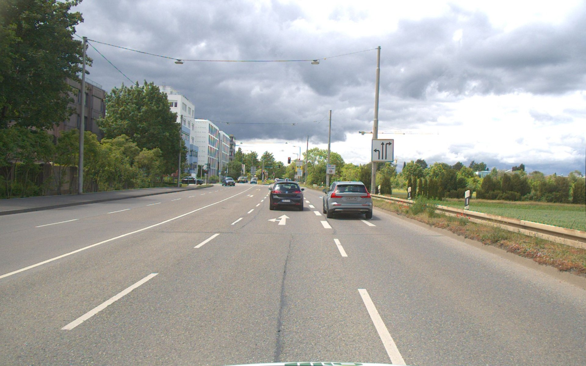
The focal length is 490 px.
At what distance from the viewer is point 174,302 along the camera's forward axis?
607 centimetres

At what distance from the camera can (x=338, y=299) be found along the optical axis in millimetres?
6485

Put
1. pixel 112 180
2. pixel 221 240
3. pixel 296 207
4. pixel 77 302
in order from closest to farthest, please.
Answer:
pixel 77 302
pixel 221 240
pixel 296 207
pixel 112 180

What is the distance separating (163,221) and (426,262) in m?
11.1

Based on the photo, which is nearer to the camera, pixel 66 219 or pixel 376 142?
pixel 66 219

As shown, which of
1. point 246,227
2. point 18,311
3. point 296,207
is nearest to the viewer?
point 18,311

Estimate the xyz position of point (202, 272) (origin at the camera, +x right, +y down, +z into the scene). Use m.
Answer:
(-1.59, 1.46, 8.19)

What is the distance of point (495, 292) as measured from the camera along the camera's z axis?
6.86 m

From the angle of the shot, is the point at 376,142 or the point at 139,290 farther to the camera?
the point at 376,142

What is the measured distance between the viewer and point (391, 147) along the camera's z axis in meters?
33.7

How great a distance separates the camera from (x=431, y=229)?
1597 centimetres

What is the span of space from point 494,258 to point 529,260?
89 centimetres

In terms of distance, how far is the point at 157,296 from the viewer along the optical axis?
6.47 m

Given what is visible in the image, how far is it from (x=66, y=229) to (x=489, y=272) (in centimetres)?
1180

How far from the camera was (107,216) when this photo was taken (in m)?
19.3

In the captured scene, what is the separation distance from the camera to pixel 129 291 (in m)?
6.70

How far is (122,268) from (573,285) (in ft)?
23.7

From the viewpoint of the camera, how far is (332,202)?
19325 mm

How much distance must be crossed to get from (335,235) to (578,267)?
269 inches

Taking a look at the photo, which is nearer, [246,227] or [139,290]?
[139,290]

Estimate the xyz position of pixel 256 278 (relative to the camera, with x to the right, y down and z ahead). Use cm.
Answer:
(-64, 145, 765)

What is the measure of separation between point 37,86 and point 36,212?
53.3ft

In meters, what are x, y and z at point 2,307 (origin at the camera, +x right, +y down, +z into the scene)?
(-3.48, 1.44, 5.81)
